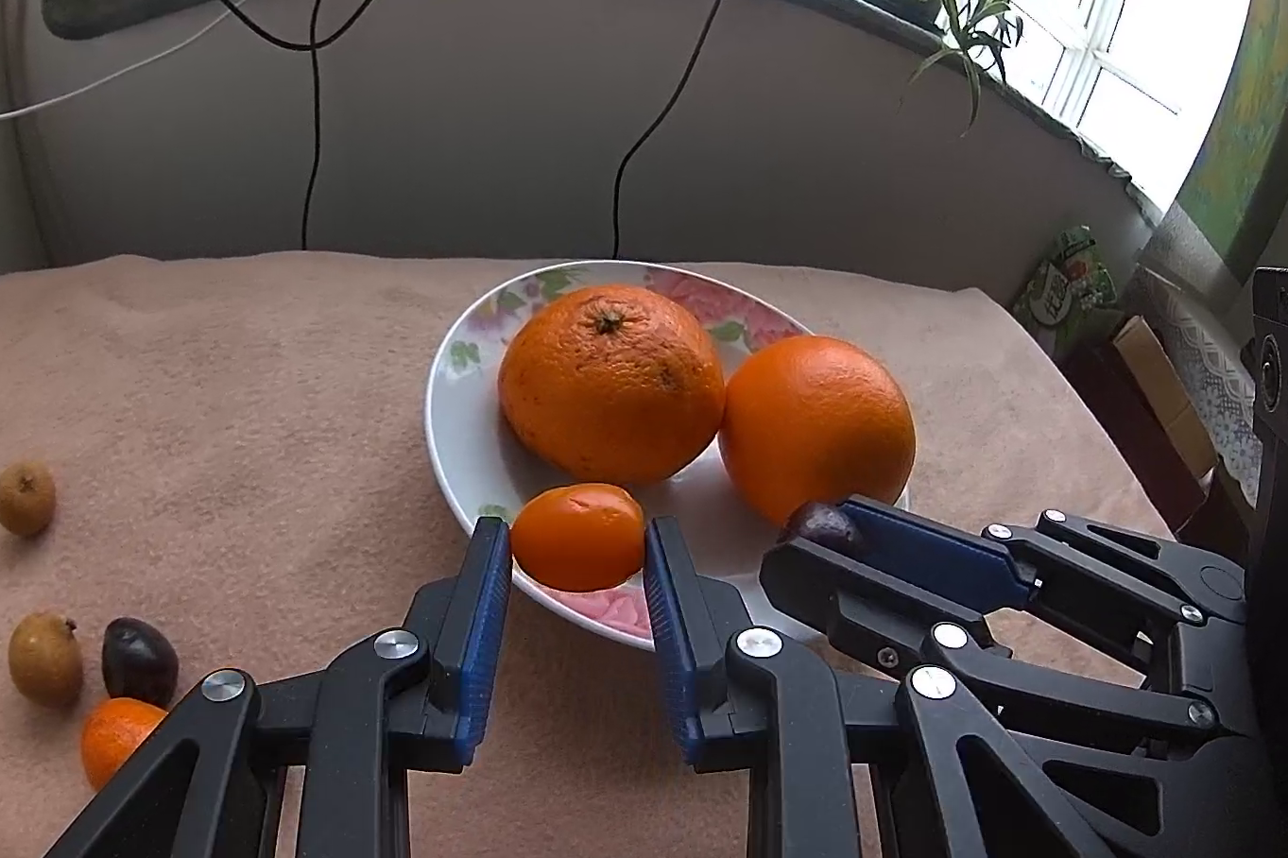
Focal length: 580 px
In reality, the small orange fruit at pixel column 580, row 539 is 3 centimetres wide.
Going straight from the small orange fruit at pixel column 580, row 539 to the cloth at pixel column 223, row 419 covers 15 centimetres.
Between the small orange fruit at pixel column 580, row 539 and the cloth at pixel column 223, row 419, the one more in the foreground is the small orange fruit.
